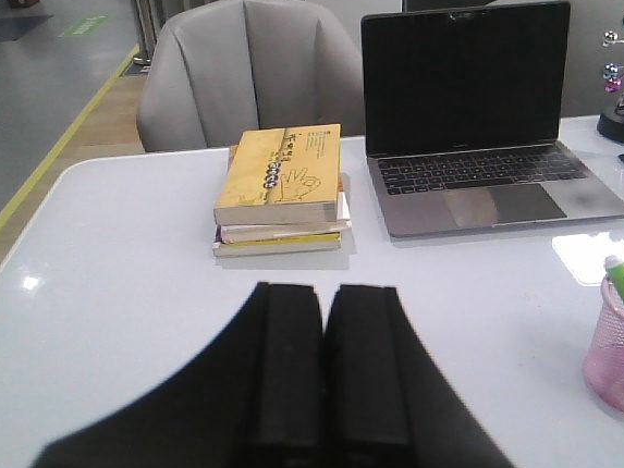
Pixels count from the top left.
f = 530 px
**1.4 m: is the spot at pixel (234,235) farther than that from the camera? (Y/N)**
N.

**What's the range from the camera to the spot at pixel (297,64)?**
1.089 m.

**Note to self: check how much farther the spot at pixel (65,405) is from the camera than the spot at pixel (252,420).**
0.416 m.

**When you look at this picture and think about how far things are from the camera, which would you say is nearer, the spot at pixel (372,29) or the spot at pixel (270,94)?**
The spot at pixel (372,29).

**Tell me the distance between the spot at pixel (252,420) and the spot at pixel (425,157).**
0.758 m.

